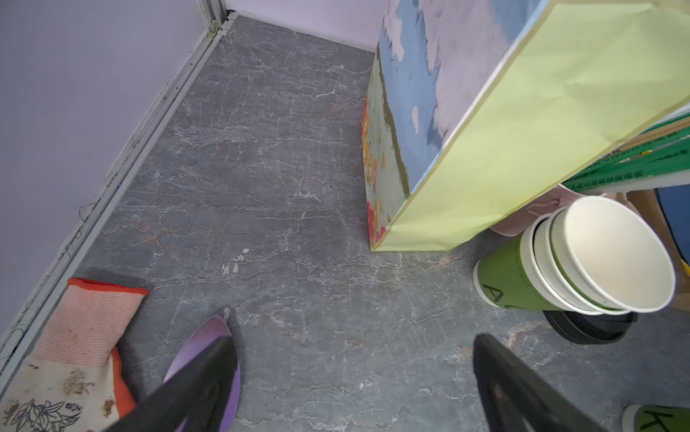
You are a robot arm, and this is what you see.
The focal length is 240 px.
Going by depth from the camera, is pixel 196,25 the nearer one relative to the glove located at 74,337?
No.

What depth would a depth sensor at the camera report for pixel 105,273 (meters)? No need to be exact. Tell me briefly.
The distance from the camera to pixel 105,273 is 0.26 m.

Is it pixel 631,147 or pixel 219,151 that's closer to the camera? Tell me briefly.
Between pixel 219,151 and pixel 631,147, the nearer to the camera turns out to be pixel 631,147.

